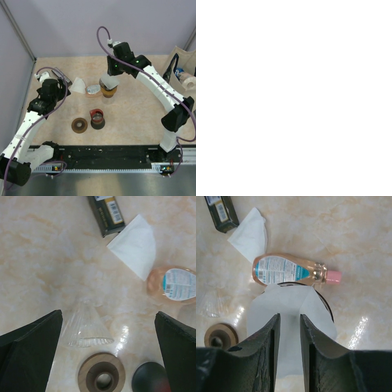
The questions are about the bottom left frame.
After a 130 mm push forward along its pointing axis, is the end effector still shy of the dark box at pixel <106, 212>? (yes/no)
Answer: yes
